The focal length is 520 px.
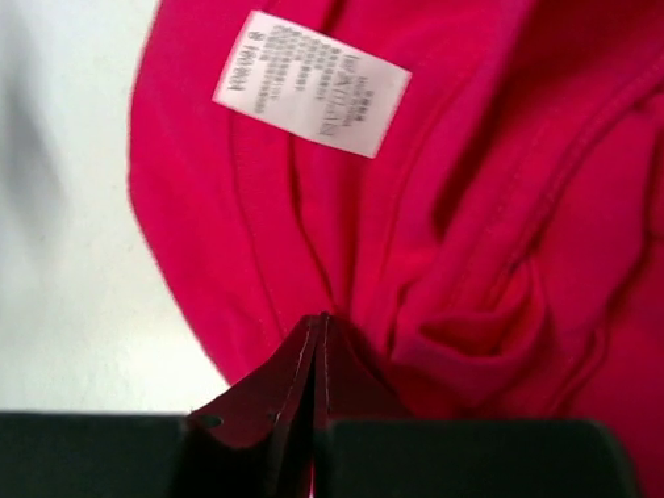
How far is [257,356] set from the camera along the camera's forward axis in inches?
6.17

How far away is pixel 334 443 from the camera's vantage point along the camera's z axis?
3.2 centimetres

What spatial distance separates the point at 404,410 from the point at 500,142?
0.216 ft

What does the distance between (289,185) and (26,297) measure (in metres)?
0.352

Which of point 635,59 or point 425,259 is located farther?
point 425,259

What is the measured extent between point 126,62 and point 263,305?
0.210 m

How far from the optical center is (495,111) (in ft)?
0.375

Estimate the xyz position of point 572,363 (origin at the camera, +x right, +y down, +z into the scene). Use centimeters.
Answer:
(5.3, 2.5, 11.1)

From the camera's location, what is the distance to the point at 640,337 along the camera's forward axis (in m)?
0.106

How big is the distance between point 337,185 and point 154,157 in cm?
8.4

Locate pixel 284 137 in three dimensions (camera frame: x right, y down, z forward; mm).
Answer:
(-13, -31, 146)

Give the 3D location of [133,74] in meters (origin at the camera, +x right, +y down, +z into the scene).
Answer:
(-0.110, -0.096, 0.289)

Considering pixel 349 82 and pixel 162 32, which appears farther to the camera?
pixel 162 32

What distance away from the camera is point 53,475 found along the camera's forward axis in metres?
0.031

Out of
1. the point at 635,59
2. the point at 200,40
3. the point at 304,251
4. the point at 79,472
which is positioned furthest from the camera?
the point at 200,40

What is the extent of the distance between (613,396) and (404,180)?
0.223ft

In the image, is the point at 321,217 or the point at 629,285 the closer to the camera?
the point at 629,285

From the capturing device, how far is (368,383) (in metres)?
0.093

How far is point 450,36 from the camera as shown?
120mm

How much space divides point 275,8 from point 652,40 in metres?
0.095

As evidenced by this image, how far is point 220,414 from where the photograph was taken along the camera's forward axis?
0.252 feet

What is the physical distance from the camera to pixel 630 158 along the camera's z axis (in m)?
0.103

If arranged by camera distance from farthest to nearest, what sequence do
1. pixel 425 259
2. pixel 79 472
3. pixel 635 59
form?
1. pixel 425 259
2. pixel 635 59
3. pixel 79 472
